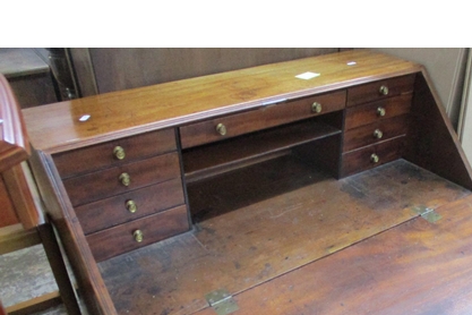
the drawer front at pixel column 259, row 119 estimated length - 1.1 ft
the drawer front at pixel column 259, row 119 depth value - 4.6 ft
